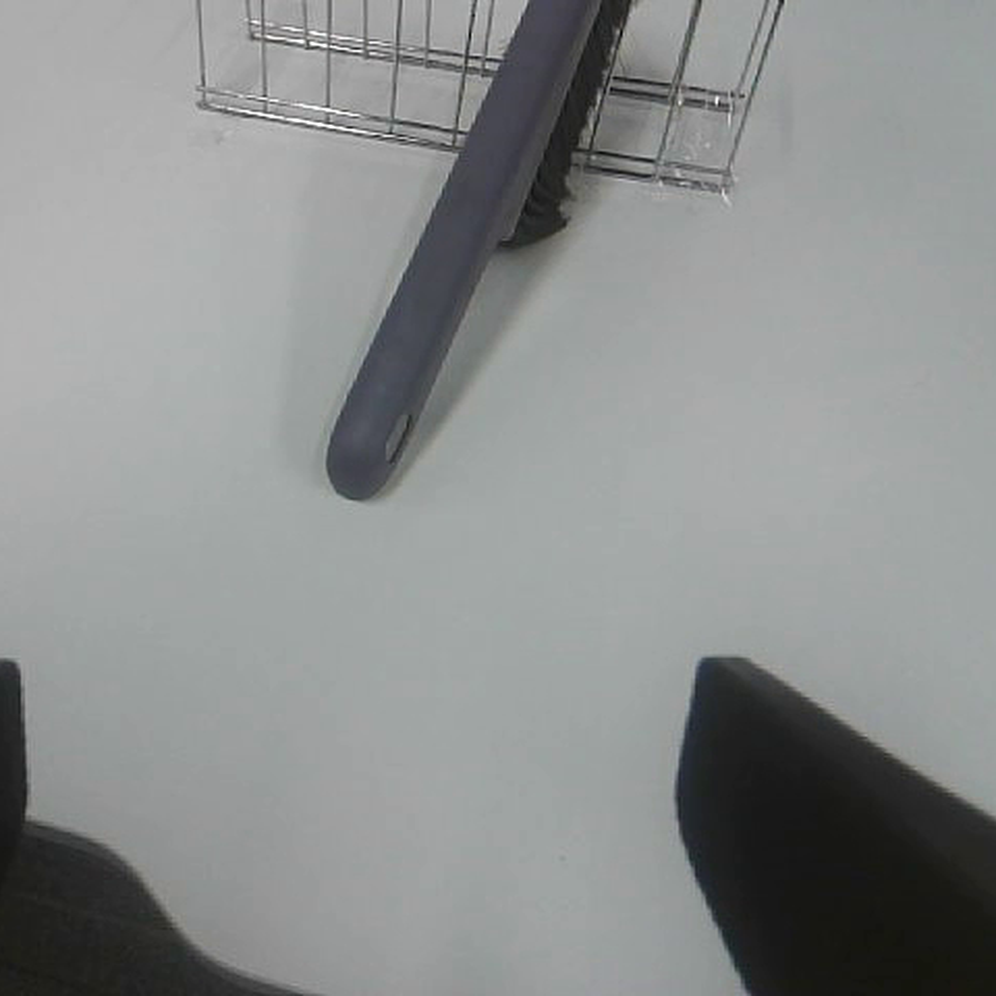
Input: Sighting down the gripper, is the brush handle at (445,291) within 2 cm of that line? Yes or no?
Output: No.
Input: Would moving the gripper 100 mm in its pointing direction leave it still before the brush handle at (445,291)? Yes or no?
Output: Yes.
